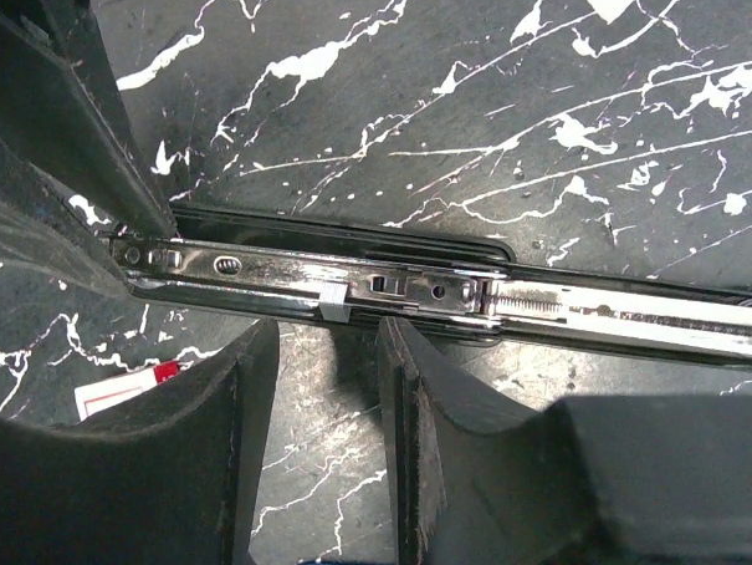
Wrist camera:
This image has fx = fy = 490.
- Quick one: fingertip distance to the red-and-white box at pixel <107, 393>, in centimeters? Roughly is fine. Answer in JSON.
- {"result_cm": 10}
